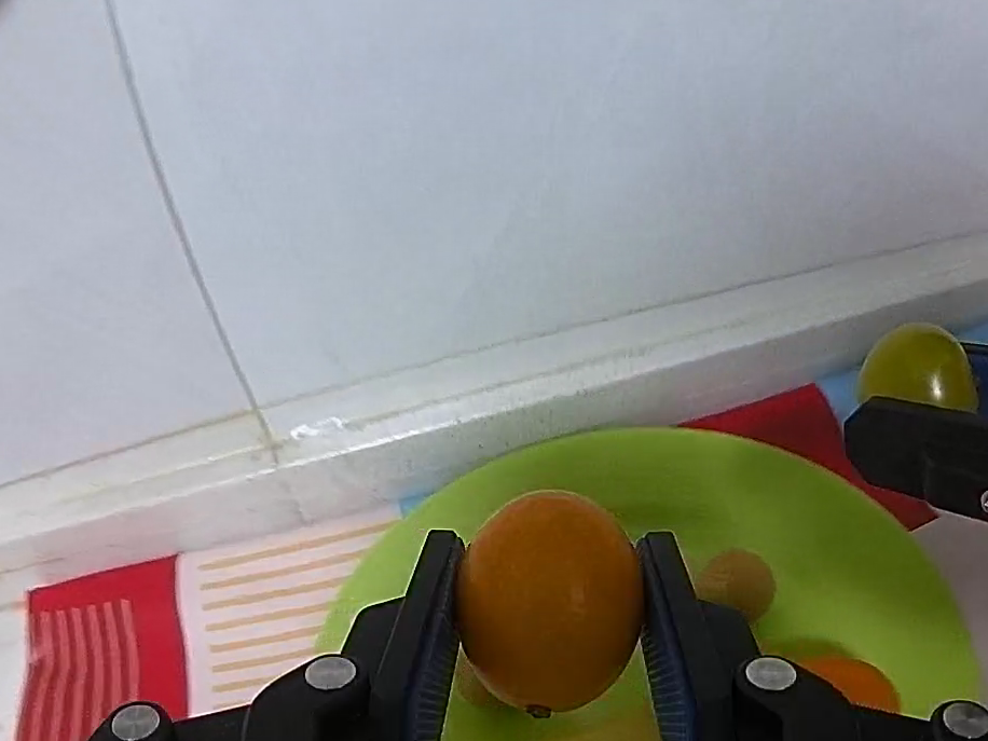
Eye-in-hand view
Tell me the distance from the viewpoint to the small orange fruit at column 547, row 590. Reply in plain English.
Roughly 9.3 cm from the viewpoint.
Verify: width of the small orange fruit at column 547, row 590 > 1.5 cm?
yes
